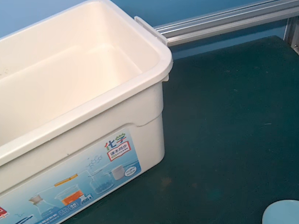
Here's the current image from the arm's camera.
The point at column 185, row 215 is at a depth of 31.9 cm.
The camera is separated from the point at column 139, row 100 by 26.3 cm.
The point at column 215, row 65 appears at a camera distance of 51.5 cm.
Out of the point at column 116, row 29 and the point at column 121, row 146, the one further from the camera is the point at column 116, row 29.
